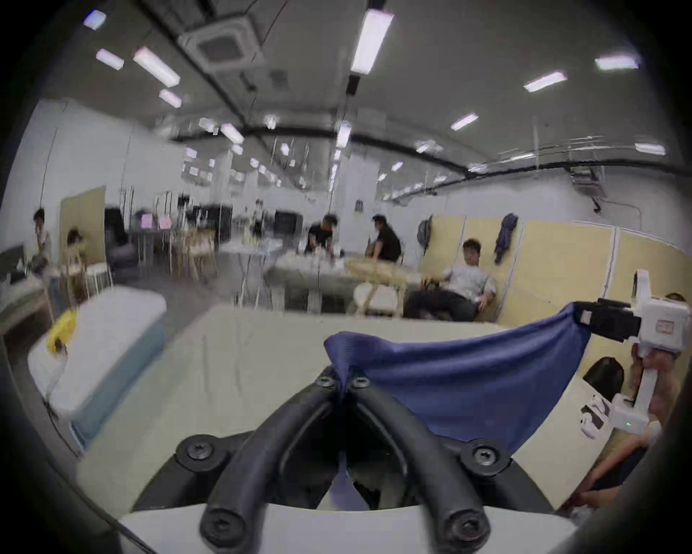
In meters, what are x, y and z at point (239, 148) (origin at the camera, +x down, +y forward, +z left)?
(-4.923, 6.069, 4.064)

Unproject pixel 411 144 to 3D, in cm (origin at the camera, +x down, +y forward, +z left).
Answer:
(-436.3, 555.8, -210.7)

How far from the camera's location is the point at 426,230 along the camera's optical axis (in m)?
3.214

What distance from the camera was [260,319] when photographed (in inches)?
37.31

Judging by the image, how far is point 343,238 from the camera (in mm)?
6586

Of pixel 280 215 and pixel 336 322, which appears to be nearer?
pixel 336 322

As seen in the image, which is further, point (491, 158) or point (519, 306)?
point (491, 158)

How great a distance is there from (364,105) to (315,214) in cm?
426.5

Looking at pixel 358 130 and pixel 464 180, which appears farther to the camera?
pixel 464 180

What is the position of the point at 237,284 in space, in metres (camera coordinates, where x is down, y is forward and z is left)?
(0.096, 2.763, 1.607)

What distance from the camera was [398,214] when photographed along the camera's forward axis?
7097 mm

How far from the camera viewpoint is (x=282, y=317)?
1014 millimetres

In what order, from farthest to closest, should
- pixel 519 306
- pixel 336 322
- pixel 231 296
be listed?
1. pixel 231 296
2. pixel 519 306
3. pixel 336 322

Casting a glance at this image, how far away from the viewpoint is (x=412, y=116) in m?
5.259

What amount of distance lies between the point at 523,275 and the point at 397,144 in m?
5.748

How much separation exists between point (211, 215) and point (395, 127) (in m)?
6.852

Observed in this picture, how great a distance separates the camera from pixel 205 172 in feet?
18.748

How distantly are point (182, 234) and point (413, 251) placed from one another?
408.7cm

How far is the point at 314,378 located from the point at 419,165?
28.048 feet

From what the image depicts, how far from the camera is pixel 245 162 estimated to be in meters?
6.306

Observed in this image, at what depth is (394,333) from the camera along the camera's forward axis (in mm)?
1021

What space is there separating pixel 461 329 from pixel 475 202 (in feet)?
24.883

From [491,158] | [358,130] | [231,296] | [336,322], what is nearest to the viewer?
[336,322]
